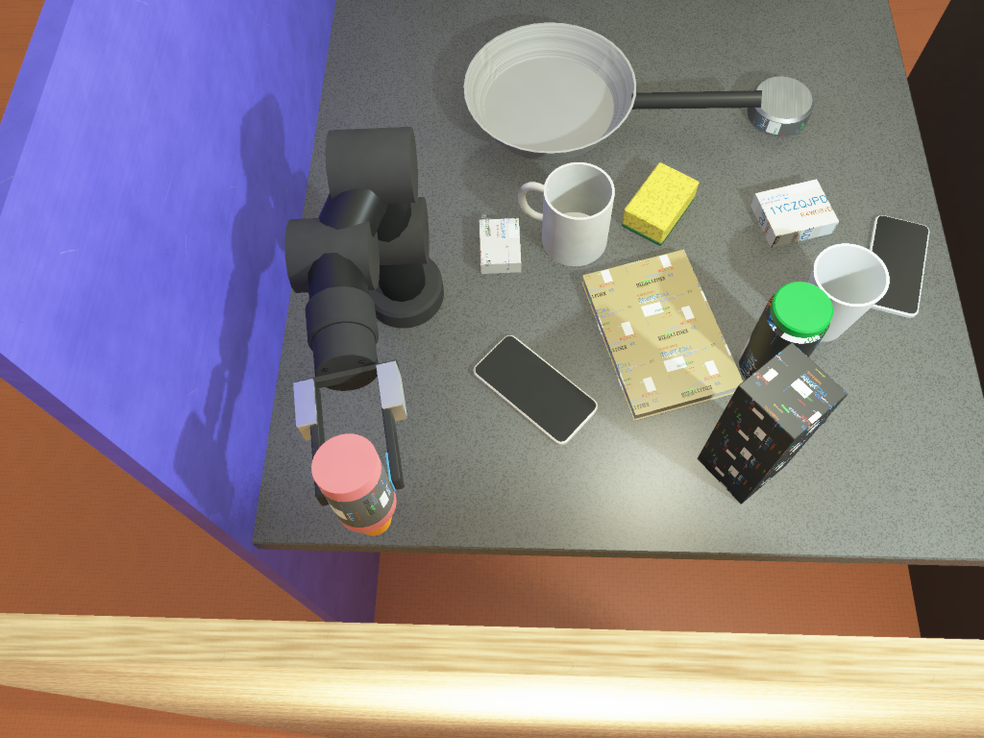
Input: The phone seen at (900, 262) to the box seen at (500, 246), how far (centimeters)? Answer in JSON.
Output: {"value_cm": 51.1}
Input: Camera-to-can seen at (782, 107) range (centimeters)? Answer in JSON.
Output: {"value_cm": 115.2}
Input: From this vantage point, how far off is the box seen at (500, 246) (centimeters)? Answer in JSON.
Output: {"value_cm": 108.3}
